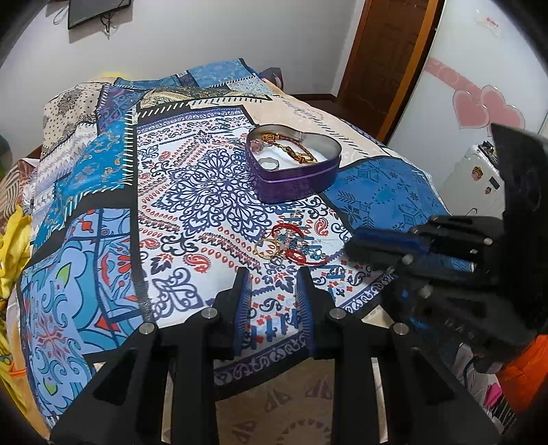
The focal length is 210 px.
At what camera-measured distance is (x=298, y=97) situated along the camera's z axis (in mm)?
1796

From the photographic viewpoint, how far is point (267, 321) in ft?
0.373

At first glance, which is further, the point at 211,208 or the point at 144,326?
the point at 211,208

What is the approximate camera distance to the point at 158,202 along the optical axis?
6.62 inches

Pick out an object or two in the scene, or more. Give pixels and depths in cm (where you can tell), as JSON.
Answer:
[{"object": "purple heart-shaped tin", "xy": [294, 167]}, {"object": "wooden door", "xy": [387, 58], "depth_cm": 119.1}, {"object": "bedspread", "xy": [191, 192], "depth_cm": 18.5}, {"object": "white fridge", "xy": [476, 85]}]

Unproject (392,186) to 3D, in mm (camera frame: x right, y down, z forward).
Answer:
(136, -40, 213)

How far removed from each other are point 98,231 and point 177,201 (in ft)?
0.253

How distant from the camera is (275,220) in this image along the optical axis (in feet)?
0.583

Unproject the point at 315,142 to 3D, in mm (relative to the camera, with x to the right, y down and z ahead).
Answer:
(46, -88, 221)

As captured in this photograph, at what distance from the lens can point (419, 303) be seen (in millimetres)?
81

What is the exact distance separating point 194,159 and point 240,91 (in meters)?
0.215

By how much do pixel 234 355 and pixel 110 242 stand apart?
4.57 inches

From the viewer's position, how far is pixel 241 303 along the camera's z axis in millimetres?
89

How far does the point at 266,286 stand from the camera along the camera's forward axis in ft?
0.442

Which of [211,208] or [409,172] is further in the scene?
[409,172]

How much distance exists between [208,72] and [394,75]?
1.555 m

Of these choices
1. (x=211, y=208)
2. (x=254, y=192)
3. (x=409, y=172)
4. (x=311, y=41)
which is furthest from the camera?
(x=311, y=41)

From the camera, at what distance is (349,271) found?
0.149 meters
